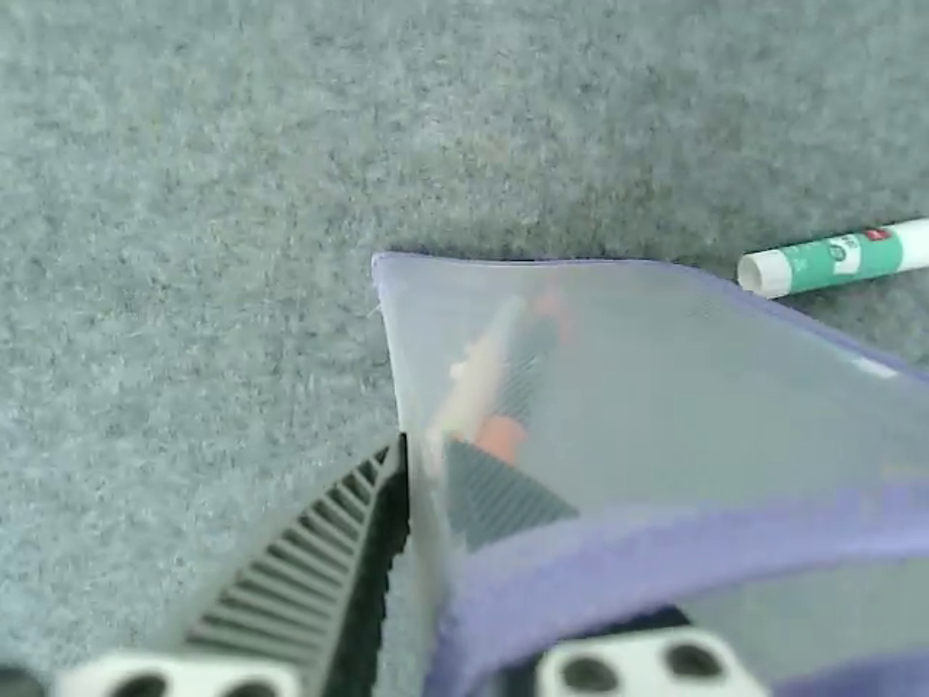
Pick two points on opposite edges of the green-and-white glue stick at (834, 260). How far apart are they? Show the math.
True span ≈ 1.8 cm
Endpoints: (830, 239), (839, 283)
Apparent span = √((839 − 830)² + (283 − 239)²) = 45 px
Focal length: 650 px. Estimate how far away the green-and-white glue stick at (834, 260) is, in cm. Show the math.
Distance = focal length × true span ÷ apparent span = 650 × 1.8 ÷ 45 = 26.0 cm
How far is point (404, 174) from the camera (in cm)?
27.9
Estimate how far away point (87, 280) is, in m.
0.272
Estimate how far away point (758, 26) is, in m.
0.286
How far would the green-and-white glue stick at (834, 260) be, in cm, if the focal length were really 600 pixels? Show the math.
Distance = focal length × true span ÷ apparent span = 600 × 1.8 ÷ 45 = 24.0 cm
